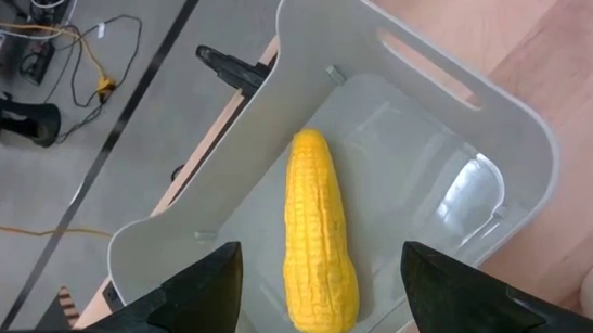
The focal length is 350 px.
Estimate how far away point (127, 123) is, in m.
1.708
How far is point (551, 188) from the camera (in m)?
0.109
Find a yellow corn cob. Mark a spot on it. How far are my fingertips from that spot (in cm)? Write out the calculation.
Where the fingertips would meet: pixel (322, 260), depth: about 11.0 cm
Yellow corn cob: pixel (318, 234), depth: about 19.7 cm
Forward = object depth - fingertip depth = 19.7 - 11.0 = 8.7 cm
Right of the fingertips: about 0.6 cm
Down from the fingertips: about 0.1 cm
Straight-line distance = sqrt(forward^2 + right^2 + down^2) = sqrt(8.7^2 + 0.6^2 + 0.1^2) = 8.7 cm
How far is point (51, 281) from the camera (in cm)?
192.2
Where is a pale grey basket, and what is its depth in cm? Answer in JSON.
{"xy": [503, 119], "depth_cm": 13.2}
